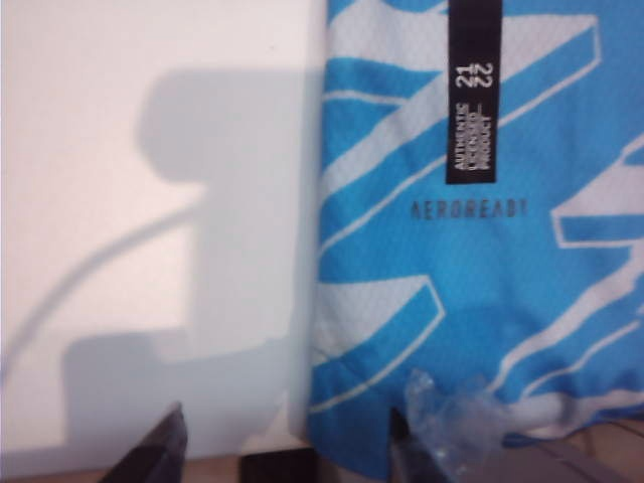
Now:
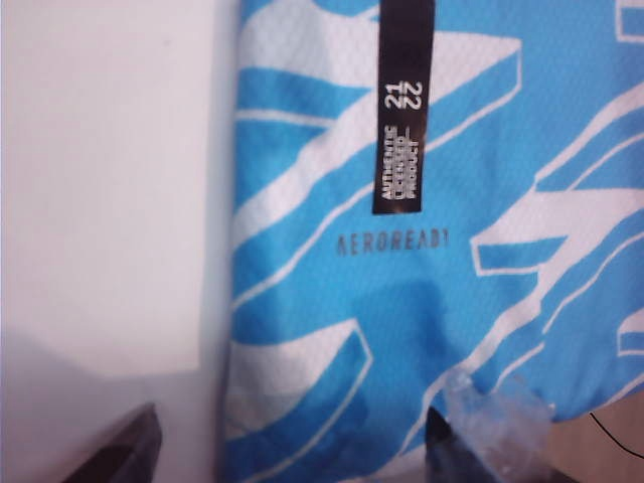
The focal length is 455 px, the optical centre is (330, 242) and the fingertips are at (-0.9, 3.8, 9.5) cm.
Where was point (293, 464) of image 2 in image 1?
[367, 390]
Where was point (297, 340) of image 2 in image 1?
[370, 282]
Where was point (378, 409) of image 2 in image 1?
[449, 359]
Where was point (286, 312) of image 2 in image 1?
[361, 257]
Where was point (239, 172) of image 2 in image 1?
[325, 142]
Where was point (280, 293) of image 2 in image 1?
[355, 241]
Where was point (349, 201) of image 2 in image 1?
[423, 171]
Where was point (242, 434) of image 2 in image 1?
[324, 359]
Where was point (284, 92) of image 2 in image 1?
[360, 76]
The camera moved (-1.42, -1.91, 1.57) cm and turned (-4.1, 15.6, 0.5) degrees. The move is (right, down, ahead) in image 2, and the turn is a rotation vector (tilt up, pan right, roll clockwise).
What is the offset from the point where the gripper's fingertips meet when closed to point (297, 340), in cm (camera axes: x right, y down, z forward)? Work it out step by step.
Same point in image 1: (370, 282)
Lens distortion: small
Corrected for the turn = (370, 282) rotated by (4.1, -15.6, -0.5) degrees = (245, 250)
Disparity in y = 250 - 340 = -90 px
Pixels from centre = 250 - 242 = 8 px
Depth = (focal length · move down - pixels from centre · move ahead) / disparity = (455 · (-1.91) - 8 · 1.57) / (-90) = (-869.05 - 12.56) / (-90) = -881.61 / (-90) = 9.8 cm
Right of the camera = (x - centre x) · depth / focal length = (297 - 330) · 9.8 / 455 = -0.7 cm
Down from the camera = (y - centre y) · depth / focal length = (340 - 242) · 9.8 / 455 = 2.1 cm
Offset = (right, down, depth) - fingertips = (-0.7, 2.1, 9.8) - (-0.9, 3.8, 9.5) = (0.2, -1.7, 0.3) cm
Between the fingers? maybe
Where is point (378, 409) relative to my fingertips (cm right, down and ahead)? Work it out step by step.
Same point in image 1: (449, 359)
Lens distortion: small
Corrected for the turn = (449, 359) rotated by (4.1, -15.6, -0.5) degrees = (322, 321)
Disparity in y = 321 - 409 = -88 px
Pixels from centre = 321 - 242 = 79 px
Depth = (focal length · move down - pixels from centre · move ahead) / disparity = (455 · (-1.91) - 79 · 1.57) / (-88) = (-869.05 - 124.03) / (-88) = -993.08 / (-88) = 11.3 cm
Right of the camera = (x - centre x) · depth / focal length = (378 - 330) · 11.3 / 455 = 1.2 cm
Down from the camera = (y - centre y) · depth / focal length = (409 - 242) · 11.3 / 455 = 4.1 cm
Offset = (right, down, depth) - fingertips = (1.2, 4.1, 11.3) - (-0.9, 3.8, 9.5) = (2.1, 0.3, 1.8) cm
Between the fingers? maybe
